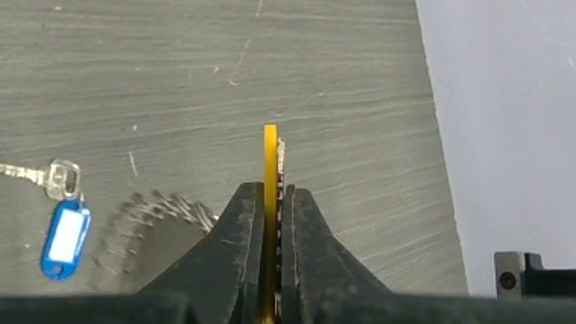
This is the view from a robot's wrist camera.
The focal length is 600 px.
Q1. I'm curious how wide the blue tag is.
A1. 22 mm

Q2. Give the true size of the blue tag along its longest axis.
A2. 48 mm

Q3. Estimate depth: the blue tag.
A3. 363 mm

